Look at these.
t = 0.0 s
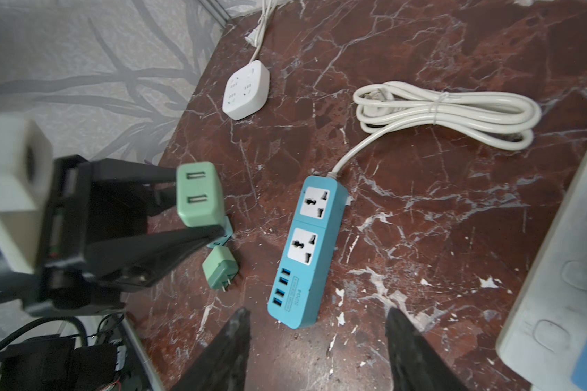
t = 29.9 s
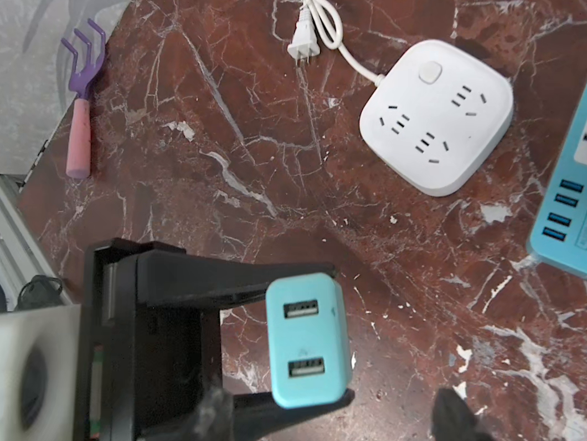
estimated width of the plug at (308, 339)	1.1 inches.
